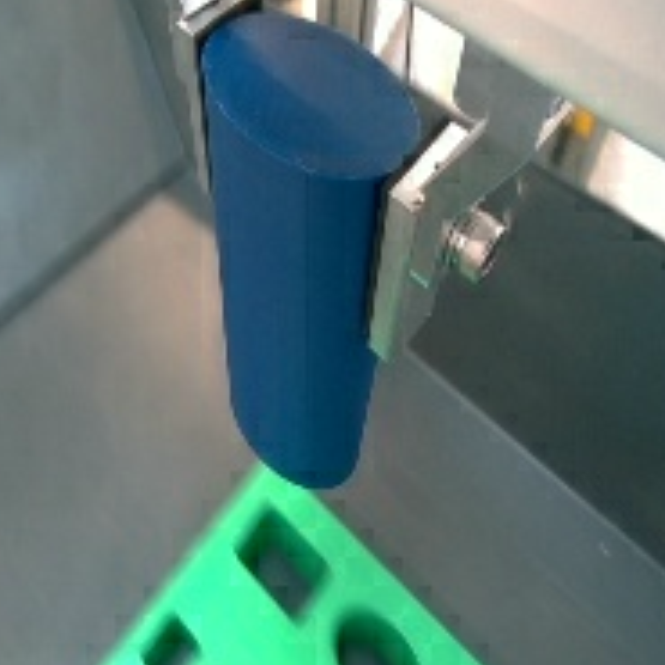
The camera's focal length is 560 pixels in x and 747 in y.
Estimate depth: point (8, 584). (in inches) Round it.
14 in
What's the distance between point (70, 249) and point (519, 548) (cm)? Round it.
43 cm
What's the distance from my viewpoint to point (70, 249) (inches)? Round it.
20 in
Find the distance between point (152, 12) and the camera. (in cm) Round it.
53 cm
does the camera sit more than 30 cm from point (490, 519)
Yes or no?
yes
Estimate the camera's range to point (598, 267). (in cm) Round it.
35 cm
